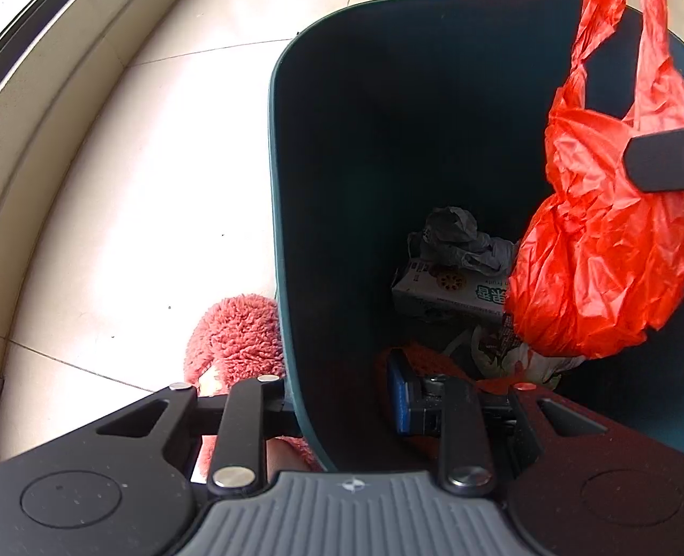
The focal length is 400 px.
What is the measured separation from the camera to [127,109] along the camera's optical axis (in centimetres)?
61.6

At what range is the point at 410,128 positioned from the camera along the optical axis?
0.818ft

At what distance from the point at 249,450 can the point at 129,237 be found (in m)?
0.526

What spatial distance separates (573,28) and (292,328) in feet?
0.743

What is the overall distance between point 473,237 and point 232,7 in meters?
0.721

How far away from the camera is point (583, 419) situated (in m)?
0.072

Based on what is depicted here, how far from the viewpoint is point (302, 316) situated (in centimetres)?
12.6

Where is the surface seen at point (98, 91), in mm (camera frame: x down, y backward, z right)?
(-355, -621, -475)

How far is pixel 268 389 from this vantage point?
0.105 meters

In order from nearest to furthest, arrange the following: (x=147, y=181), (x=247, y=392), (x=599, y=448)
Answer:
(x=599, y=448)
(x=247, y=392)
(x=147, y=181)

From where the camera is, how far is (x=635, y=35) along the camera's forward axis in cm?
15.3

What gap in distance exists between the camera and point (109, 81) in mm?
641

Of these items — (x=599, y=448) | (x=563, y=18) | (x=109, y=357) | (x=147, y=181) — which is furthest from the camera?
(x=147, y=181)

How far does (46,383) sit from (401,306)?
502 millimetres

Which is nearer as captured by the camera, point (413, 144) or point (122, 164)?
point (413, 144)

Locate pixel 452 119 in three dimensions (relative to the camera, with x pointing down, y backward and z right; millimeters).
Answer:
(-104, -247, 73)

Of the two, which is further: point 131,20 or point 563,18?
point 131,20

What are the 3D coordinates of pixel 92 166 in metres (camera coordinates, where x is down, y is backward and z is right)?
(-0.185, -0.578, -0.426)

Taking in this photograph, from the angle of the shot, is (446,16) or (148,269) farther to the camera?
(148,269)

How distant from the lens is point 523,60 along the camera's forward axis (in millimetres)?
201

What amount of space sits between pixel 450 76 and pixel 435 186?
0.352 ft

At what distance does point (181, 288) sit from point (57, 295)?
23.5cm

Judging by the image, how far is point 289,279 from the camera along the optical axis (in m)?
0.124
